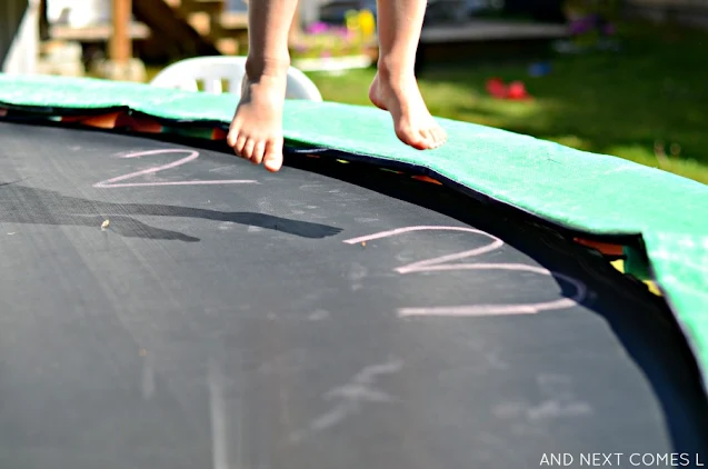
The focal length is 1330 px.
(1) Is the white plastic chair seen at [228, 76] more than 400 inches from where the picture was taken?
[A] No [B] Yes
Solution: A
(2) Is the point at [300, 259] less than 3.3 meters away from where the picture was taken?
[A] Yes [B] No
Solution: A
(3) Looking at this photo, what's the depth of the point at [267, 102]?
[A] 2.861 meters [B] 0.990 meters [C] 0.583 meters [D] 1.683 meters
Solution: A
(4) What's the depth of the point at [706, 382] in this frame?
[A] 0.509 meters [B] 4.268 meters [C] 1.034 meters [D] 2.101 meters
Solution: D
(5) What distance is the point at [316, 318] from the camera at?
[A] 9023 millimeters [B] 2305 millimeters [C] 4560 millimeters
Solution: B
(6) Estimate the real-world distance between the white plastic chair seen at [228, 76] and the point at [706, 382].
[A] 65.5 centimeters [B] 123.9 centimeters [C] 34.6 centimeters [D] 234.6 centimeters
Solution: D
